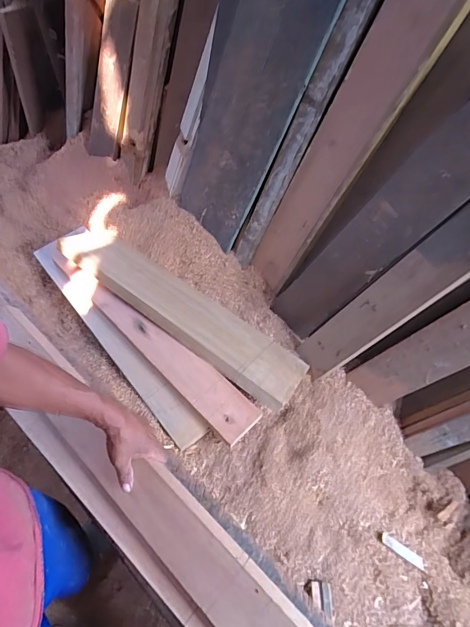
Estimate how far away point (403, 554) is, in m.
0.81
